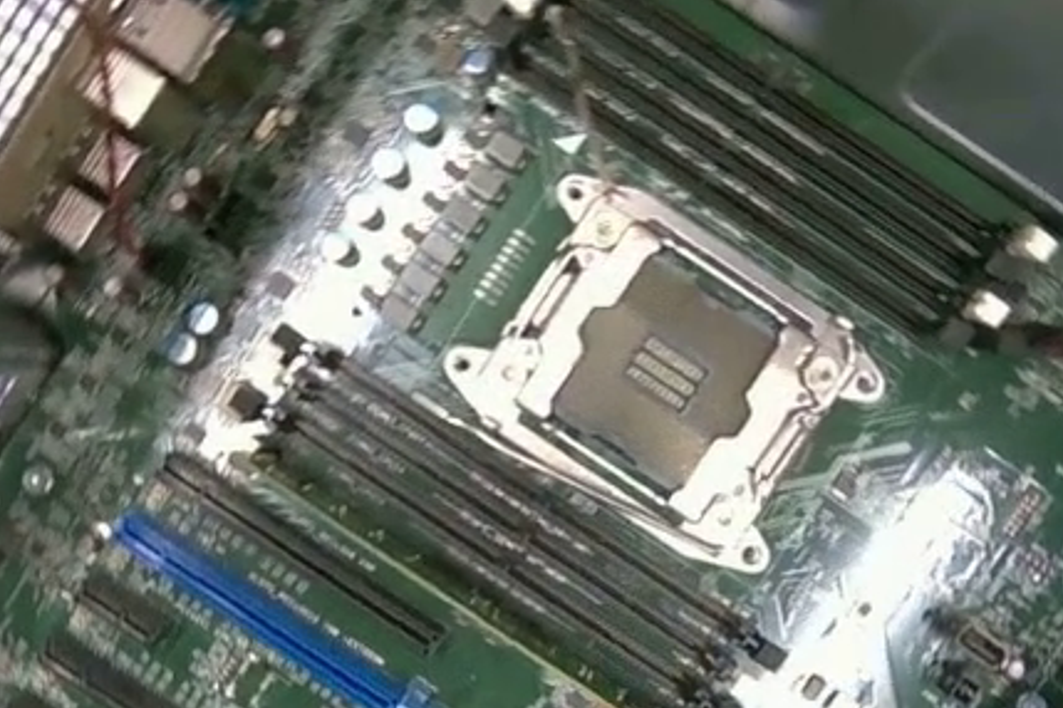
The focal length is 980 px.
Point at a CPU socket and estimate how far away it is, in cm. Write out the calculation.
Pixel: (662, 377)
Endpoints: (532, 291), (788, 461)
Span in the image = sqrt((788 - 532)^2 + (461 - 291)^2) = 307 px
Physical span: about 8.2 cm
Distance = focal length * physical span / span in the image = 980 * 8.2 / 307 = 26.2 cm
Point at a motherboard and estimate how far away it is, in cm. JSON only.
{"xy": [524, 377], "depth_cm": 26.4}
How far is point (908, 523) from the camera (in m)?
0.264
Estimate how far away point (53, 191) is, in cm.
25.4
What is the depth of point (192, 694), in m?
0.273
